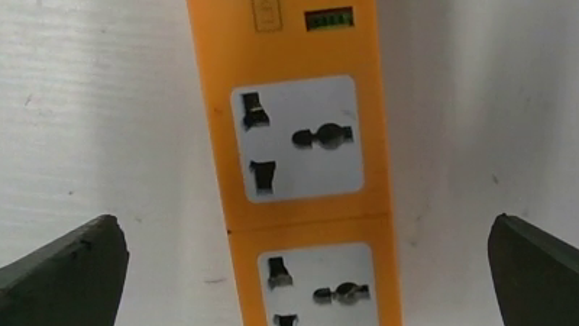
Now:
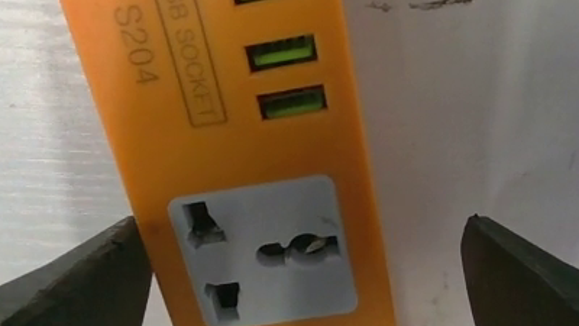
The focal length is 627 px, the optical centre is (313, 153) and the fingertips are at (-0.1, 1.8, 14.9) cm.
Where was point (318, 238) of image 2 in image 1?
[338, 128]
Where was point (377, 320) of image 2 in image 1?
[377, 199]
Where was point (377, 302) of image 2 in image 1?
[378, 183]
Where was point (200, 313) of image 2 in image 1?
[243, 186]
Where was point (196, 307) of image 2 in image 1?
[241, 181]
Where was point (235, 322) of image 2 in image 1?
[269, 195]
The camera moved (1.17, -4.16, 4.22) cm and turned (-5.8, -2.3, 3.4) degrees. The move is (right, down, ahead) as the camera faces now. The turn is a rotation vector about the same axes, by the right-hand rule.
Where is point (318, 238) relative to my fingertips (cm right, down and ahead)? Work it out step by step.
Same point in image 1: (338, 128)
Lens distortion: small
Without the rotation = (338, 128) rotated by (5.8, 2.3, -3.4) degrees = (360, 62)
Shift in y = 62 - 238 = -176 px
Pixels from centre = 62 - 153 = -91 px
Depth = (focal length · move down - pixels from centre · move ahead) / shift = (627 · (-4.16) - (-91) · 4.22) / (-176) = (-2608.32 - (-384.02)) / (-176) = -2224.3 / (-176) = 12.6 cm
Right of the camera = (x - centre x) · depth / focal length = (318 - 313) · 12.6 / 627 = 0.1 cm
Down from the camera = (y - centre y) · depth / focal length = (238 - 153) · 12.6 / 627 = 1.7 cm
From the fingertips = (right, down, depth) - fingertips = (0.1, 1.7, 12.6) - (-0.1, 1.8, 14.9) = (0.2, -0.1, -2.3) cm
Would the fingertips close on that exact spot? maybe
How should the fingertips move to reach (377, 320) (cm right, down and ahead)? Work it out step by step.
Same point in image 1: (377, 199)
Lens distortion: small
Without the rotation = (377, 199) rotated by (5.8, 2.3, -3.4) degrees = (403, 131)
Shift in y = 131 - 320 = -189 px
Pixels from centre = 131 - 153 = -22 px
Depth = (focal length · move down - pixels from centre · move ahead) / shift = (627 · (-4.16) - (-22) · 4.22) / (-189) = (-2608.32 - (-92.84)) / (-189) = -2515.48 / (-189) = 13.3 cm
Right of the camera = (x - centre x) · depth / focal length = (377 - 313) · 13.3 / 627 = 1.4 cm
Down from the camera = (y - centre y) · depth / focal length = (320 - 153) · 13.3 / 627 = 3.5 cm
From the fingertips = (right, down, depth) - fingertips = (1.4, 3.5, 13.3) - (-0.1, 1.8, 14.9) = (1.5, 1.7, -1.6) cm
Would the fingertips close on that exact spot? yes
